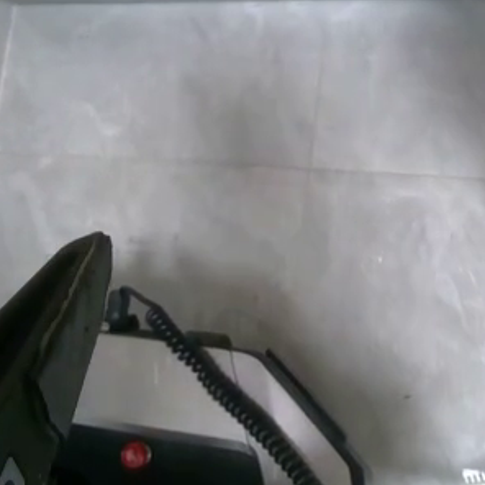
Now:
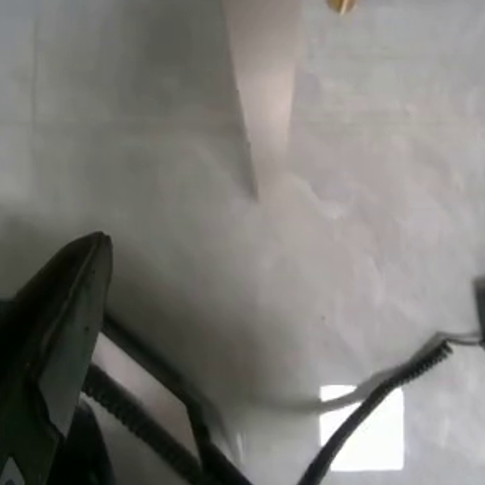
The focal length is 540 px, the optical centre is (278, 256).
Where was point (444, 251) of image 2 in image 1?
out of view
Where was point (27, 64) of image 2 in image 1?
[307, 113]
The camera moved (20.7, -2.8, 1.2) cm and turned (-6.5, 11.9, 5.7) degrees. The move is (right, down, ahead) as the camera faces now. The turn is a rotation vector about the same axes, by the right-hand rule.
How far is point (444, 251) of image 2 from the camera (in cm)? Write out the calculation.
Same point in image 1: out of view, so can't triangulate
Depth by eye ≈ 76.0 cm
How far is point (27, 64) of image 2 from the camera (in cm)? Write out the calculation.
Same point in image 1: (307, 113)
Lens distortion: small
Corrected for the turn = (307, 113) rotated by (6.5, -11.9, -5.7) degrees = (175, 46)
Parallax in x = 175 - 27 = 148 px
Pixels from centre = 175 - 278 = -103 px
Depth = (focal length × move right - pixels from centre × move ahead) / parallax = (540 × 20.7 - (-103) × 1.2) / 148 = (11178 - (-123.6)) / 148 = 11301.6 / 148 = 76.4 cm
